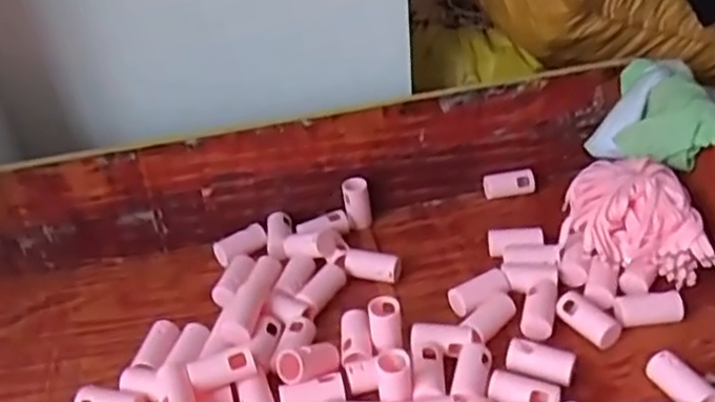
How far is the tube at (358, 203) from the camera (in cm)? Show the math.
Endpoints: (353, 177), (361, 229)
Real size: about 6.8 cm
Size in the image = sqrt((361 - 353)^2 + (229 - 177)^2) = 53 px
Focal length: about 720 px
Distance from the camera = focal length * real size / size in the image = 720 * 6.8 / 53 = 92.4 cm
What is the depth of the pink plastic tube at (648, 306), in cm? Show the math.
Endpoints: (614, 312), (684, 305)
Real size: about 7.2 cm
Size in the image = sqrt((684 - 614)^2 + (312 - 305)^2) = 70 px
Distance from the camera = focal length * real size / size in the image = 720 * 7.2 / 70 = 74.1 cm
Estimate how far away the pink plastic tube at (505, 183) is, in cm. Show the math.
Endpoints: (483, 188), (535, 179)
Real size: about 7.0 cm
Size in the image = sqrt((535 - 483)^2 + (188 - 179)^2) = 53 px
Distance from the camera = focal length * real size / size in the image = 720 * 7.0 / 53 = 95.1 cm
